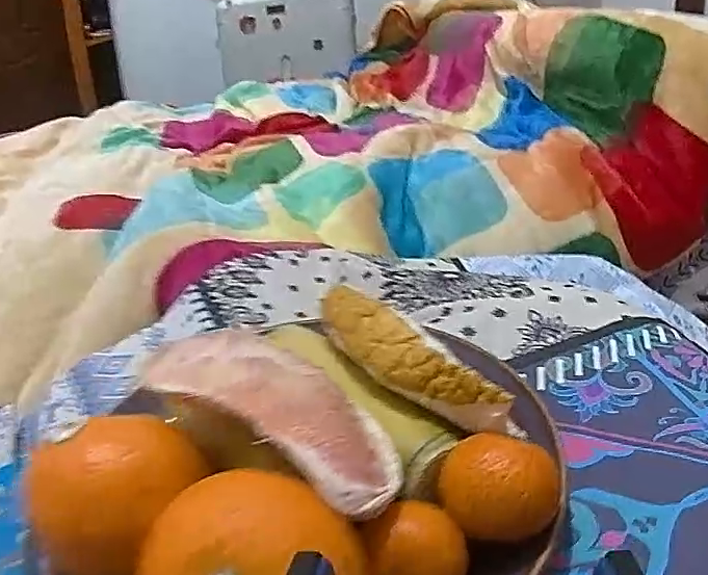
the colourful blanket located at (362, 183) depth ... 22in.
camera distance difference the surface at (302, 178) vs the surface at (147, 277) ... 7in.
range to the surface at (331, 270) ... 18in.
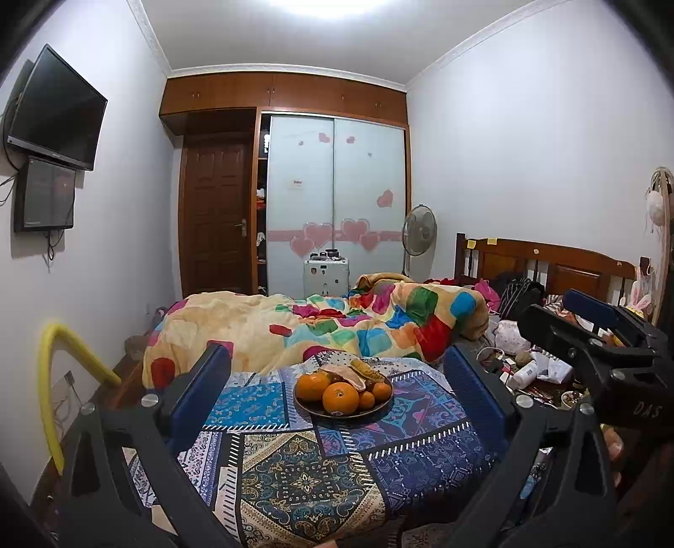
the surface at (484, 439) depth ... 3in.
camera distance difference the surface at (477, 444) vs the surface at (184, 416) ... 9in.
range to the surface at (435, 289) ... 38in.
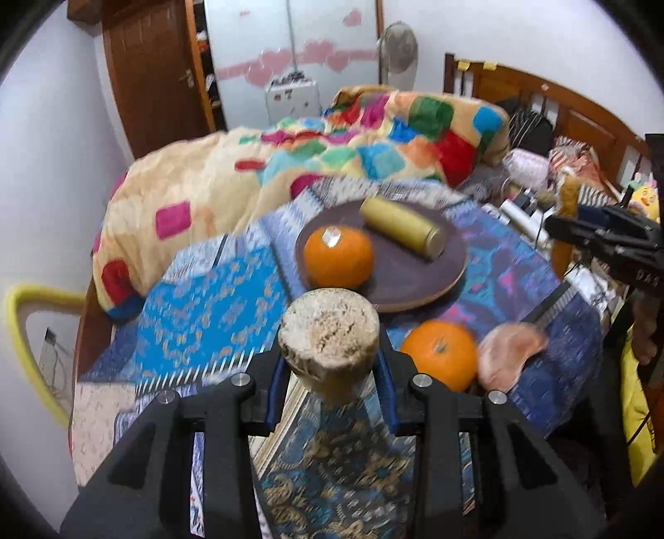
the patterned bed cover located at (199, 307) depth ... 10in.
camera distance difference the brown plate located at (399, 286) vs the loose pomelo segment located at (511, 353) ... 4in.
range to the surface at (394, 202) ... 13in.
